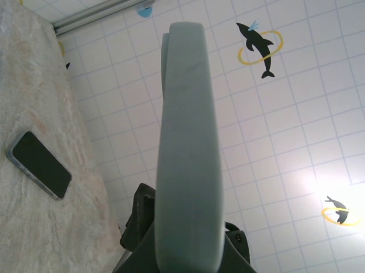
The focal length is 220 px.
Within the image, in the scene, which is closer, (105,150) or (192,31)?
(192,31)

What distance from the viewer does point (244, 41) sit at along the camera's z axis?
65.8 centimetres

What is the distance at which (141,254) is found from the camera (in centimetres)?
5.7

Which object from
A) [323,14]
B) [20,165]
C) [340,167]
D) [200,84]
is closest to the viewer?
[200,84]

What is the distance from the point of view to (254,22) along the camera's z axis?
65.0 cm

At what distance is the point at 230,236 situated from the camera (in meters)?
0.316

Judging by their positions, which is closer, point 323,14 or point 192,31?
point 192,31

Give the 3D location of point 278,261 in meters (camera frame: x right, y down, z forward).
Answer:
(0.313, 0.404, 0.720)

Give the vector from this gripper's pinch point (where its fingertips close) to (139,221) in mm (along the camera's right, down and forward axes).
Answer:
(-41, 46, 116)

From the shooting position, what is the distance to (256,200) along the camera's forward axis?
27.80 inches

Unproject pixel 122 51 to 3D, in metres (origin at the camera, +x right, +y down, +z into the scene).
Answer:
(-0.185, -0.272, 0.696)

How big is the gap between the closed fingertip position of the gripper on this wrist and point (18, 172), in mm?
420

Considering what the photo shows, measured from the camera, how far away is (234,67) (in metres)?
0.669

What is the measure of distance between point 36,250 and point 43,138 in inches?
8.79

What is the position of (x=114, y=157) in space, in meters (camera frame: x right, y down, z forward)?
(-0.222, 0.067, 0.735)

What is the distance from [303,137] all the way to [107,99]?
0.620 metres

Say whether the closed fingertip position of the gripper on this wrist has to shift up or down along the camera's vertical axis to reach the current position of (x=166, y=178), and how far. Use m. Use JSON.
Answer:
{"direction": "up", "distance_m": 0.024}

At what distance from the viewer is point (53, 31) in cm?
64.1

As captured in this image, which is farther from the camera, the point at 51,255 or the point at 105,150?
the point at 105,150

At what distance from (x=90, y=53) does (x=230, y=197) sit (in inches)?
25.26

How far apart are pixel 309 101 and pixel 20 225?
75.6 centimetres

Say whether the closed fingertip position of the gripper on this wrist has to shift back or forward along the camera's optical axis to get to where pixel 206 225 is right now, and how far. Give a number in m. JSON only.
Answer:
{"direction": "back", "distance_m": 0.052}

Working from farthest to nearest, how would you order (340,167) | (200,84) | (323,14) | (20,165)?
(340,167) > (323,14) > (20,165) > (200,84)

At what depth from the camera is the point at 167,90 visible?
0.060m

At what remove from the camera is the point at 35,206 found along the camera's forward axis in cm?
40.8

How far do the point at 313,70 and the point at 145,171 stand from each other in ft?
1.946

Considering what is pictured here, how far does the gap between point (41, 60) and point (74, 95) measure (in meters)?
0.126
